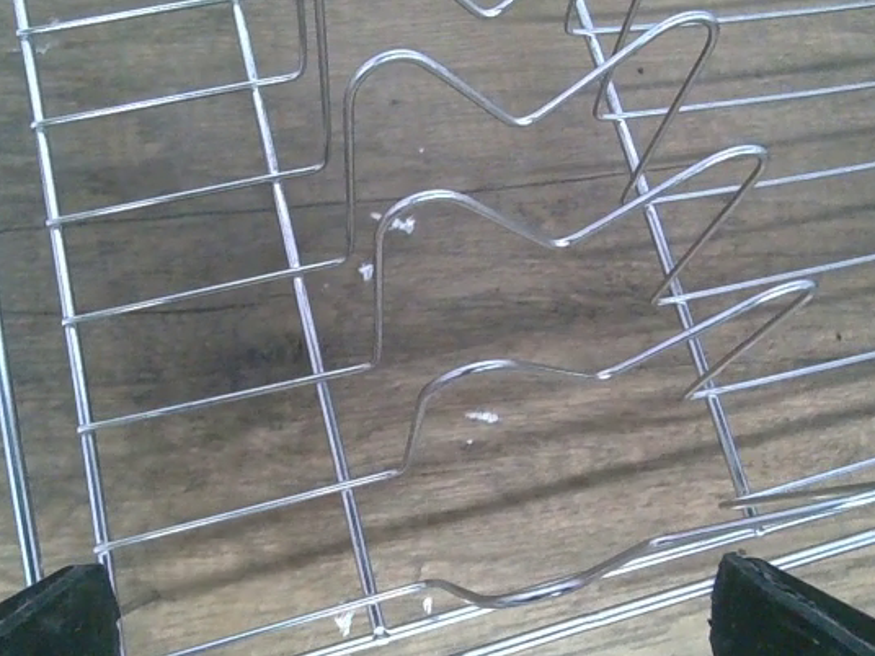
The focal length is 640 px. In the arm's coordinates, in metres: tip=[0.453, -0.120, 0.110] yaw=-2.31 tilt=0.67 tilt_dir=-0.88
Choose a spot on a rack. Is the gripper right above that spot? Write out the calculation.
Rack: pixel (817, 496)
Where the gripper would land: (374, 558)
Error right in the image ≈ 0.147 m
Error up in the image ≈ 0.017 m
Image right, in the arm's axes = (cos(yaw), sin(yaw)) = (cos(-2.31), sin(-2.31)) = (-0.674, -0.739)
Image up, in the arm's axes = (-sin(yaw), cos(yaw)) = (0.739, -0.674)
Move = error right * image right + error up * image up = 0.147 * (-0.674, -0.739) + 0.017 * (0.739, -0.674) = (-0.087, -0.120) m
New position = tip + move = (0.453, -0.120) + (-0.087, -0.120) = (0.366, -0.240) m
Distance to move = sqrt((-0.087)^2 + (-0.120)^2) = 0.148 m
Lined up (within 0.02 m)? 0.148 >= 0.02, so no
